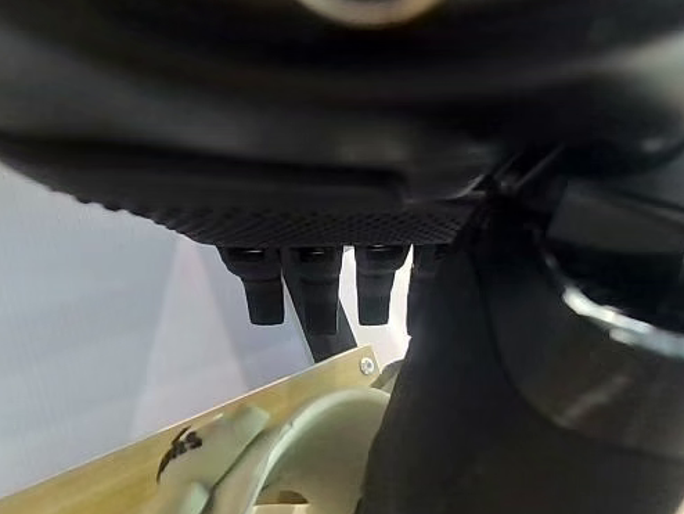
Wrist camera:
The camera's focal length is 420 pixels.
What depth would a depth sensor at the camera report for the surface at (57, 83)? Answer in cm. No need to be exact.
Approx. 5 cm.
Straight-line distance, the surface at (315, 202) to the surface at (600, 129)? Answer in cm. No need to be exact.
Approx. 4 cm.
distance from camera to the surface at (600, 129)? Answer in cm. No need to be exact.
Approx. 5 cm.
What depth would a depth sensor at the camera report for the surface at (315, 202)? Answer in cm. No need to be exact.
Approx. 7 cm.
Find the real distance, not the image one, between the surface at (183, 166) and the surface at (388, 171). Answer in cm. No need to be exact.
Approx. 3 cm.
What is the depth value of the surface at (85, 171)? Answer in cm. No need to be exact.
Approx. 6 cm.
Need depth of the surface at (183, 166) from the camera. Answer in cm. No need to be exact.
Approx. 6 cm.
